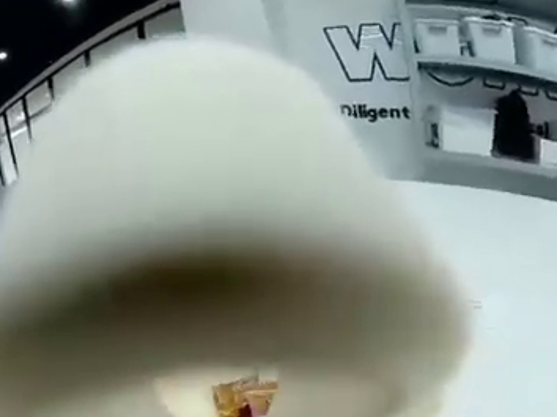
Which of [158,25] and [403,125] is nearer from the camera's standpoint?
[403,125]

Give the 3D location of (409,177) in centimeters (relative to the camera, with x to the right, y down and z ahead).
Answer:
(99.0, -27.0, 237.5)

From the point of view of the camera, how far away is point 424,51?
5.472 ft

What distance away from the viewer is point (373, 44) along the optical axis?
2.177m

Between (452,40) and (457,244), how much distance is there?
67.58 inches

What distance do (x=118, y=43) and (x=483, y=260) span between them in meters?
4.054

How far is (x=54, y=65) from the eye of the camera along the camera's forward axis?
3630 mm

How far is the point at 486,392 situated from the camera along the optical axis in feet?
0.660

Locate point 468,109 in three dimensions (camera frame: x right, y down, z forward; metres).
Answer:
(1.204, -0.678, 1.799)

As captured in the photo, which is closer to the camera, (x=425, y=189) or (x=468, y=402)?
(x=468, y=402)

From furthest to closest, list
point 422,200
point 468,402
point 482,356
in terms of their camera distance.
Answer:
point 422,200, point 482,356, point 468,402

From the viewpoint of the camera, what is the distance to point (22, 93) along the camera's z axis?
3.970 meters

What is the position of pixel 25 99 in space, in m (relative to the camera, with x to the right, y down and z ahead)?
(-3.803, -2.000, 3.977)

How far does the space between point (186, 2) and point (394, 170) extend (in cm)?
205.8

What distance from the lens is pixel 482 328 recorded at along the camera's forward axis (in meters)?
0.279

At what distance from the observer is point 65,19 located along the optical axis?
292.9 cm

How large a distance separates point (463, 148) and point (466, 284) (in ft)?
5.692

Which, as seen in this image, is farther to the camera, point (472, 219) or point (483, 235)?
point (472, 219)

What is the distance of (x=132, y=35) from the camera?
315.5 centimetres

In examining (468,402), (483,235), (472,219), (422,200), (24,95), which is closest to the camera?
(468,402)

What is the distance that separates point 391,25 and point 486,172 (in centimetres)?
119.6

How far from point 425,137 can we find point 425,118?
12.6 cm

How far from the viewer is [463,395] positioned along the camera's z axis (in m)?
0.204
